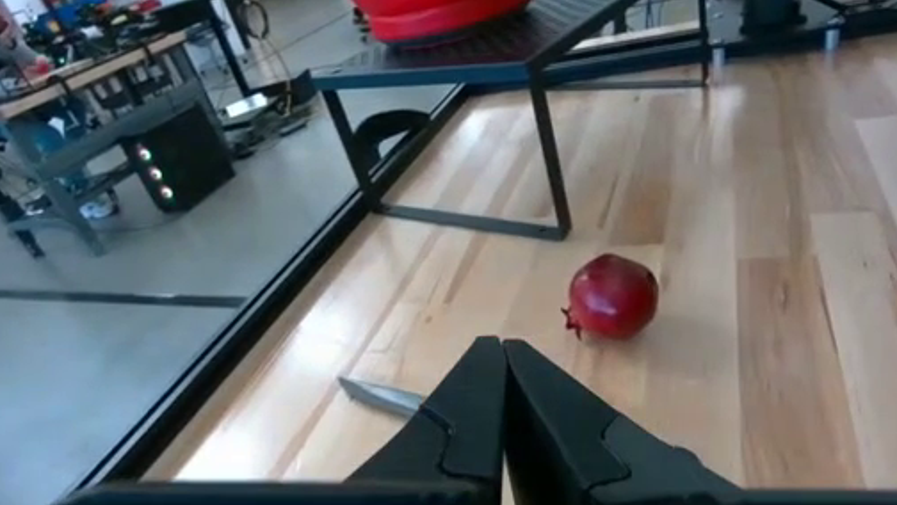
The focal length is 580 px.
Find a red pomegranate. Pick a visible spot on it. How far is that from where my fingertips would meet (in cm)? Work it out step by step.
Where the fingertips would meet: pixel (503, 375), depth ≈ 11.0 cm
Red pomegranate: pixel (613, 296), depth ≈ 30.6 cm
Ahead = object depth - fingertip depth = 30.6 - 11.0 = 19.6 cm
Right of the fingertips ≈ 7.6 cm
Down from the fingertips ≈ -0.8 cm
Total distance = √(ahead² + right² + down²) = √(19.6² + 7.6² + (-0.8)²) = 21.0 cm
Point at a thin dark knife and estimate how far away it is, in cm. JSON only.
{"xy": [381, 395], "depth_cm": 33.9}
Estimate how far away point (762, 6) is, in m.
0.621
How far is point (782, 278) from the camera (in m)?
0.334
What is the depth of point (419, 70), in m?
0.410
